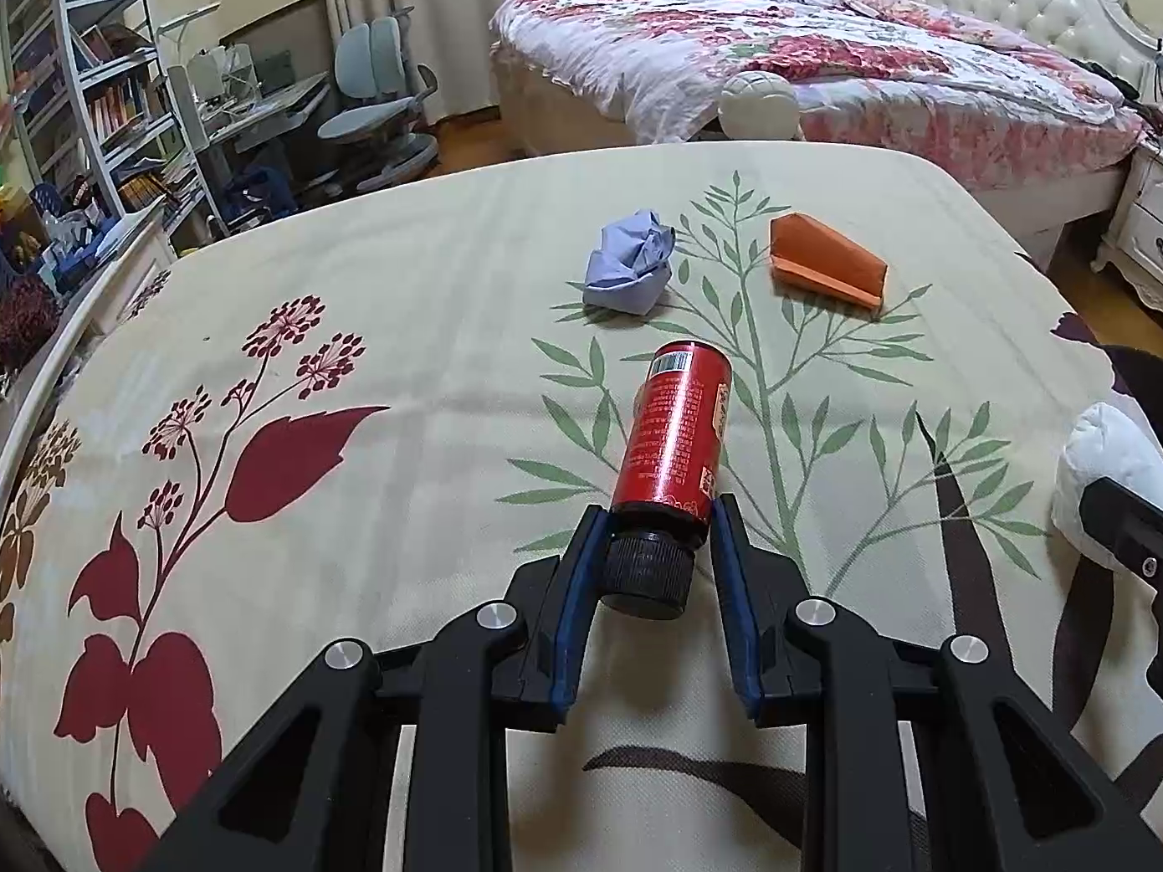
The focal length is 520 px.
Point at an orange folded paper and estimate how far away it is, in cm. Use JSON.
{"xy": [822, 260], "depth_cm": 21.6}
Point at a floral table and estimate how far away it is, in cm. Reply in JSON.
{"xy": [318, 298], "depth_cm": 24.8}
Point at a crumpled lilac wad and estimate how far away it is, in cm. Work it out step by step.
Pixel: (627, 260)
Endpoints: (591, 251), (670, 270)
Span in the image = sqrt((670 - 591)**2 + (270 - 251)**2) = 81 px
Physical span ~ 3.6 cm
Distance = focal length * physical span / span in the image = 520 * 3.6 / 81 = 23.1 cm
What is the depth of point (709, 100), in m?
0.54
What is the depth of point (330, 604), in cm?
12.8
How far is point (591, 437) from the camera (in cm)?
17.0
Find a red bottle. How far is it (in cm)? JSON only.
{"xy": [676, 444], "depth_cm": 11.7}
